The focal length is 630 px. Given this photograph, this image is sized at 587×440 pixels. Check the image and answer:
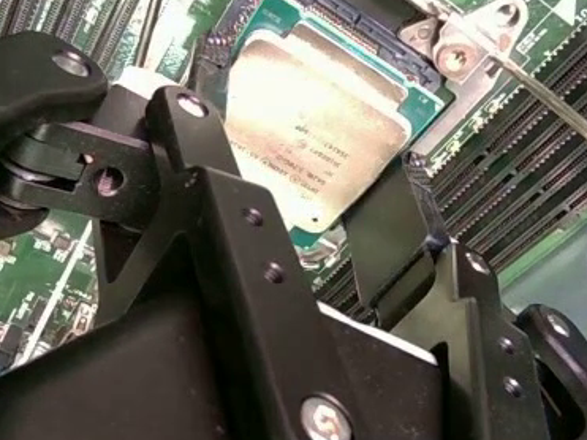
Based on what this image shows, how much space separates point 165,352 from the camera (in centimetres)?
7.1

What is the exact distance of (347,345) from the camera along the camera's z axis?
90 mm

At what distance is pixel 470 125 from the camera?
0.533 ft

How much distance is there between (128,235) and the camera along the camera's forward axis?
11.5 cm

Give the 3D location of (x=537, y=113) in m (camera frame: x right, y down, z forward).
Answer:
(0.060, -0.026, 0.159)

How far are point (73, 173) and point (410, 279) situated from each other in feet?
0.235

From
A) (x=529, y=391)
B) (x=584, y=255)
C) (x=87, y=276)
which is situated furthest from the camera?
(x=87, y=276)

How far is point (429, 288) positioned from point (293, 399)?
69mm

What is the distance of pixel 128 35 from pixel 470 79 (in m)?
0.082

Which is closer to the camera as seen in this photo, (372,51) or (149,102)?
(149,102)

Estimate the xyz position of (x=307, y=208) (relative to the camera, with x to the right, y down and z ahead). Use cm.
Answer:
(0.4, -0.3, 16.3)

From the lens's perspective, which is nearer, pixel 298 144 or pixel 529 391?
pixel 529 391

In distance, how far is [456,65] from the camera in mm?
148

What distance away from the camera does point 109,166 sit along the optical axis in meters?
0.108

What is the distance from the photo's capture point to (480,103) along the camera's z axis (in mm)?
159

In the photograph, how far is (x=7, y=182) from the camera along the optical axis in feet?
0.328

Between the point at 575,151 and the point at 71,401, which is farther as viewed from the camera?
the point at 575,151

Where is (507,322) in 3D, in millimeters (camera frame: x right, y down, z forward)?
(37, 18, 109)

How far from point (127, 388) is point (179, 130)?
5.4cm

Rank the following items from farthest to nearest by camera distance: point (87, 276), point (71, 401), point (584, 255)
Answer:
point (87, 276) > point (584, 255) > point (71, 401)

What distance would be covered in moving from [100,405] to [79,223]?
137mm

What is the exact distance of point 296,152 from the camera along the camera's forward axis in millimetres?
153

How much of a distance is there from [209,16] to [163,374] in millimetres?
101
